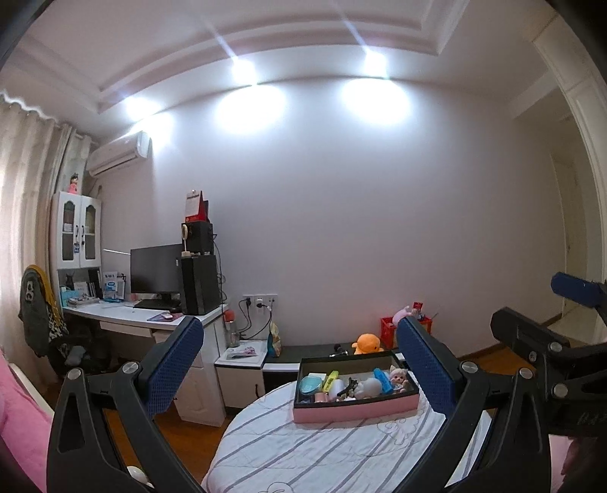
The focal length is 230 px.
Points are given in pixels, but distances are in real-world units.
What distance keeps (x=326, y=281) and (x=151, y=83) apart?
217.8cm

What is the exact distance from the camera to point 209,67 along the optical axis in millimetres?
1337

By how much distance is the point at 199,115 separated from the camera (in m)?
1.693

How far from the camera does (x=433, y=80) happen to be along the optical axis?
4.925 ft

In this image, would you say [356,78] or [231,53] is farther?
[356,78]

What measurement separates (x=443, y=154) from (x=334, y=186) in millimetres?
1021

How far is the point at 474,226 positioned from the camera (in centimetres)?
152.5

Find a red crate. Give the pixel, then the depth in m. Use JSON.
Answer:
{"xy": [387, 333], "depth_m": 1.383}

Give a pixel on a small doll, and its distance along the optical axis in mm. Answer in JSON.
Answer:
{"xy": [399, 378], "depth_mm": 447}

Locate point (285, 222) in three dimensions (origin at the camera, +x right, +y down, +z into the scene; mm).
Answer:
(-85, -186, 1613)

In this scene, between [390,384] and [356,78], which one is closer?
[390,384]

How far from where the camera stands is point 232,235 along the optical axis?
1634 millimetres

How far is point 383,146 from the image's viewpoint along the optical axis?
1588 millimetres

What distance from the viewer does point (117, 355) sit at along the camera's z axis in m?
1.750

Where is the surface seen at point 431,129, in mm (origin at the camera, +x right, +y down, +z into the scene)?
(1150, -1028, 1565)

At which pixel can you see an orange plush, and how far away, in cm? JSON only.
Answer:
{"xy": [367, 343], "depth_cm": 127.8}

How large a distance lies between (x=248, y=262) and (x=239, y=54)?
1599 millimetres

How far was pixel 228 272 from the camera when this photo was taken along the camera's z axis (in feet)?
5.343

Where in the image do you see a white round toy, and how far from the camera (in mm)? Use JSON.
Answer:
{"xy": [369, 388], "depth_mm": 444}

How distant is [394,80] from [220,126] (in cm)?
162.0

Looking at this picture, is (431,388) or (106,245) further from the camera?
(106,245)

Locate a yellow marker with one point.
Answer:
(329, 379)

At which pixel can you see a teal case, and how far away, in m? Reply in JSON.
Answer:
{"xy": [308, 385], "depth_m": 0.513}
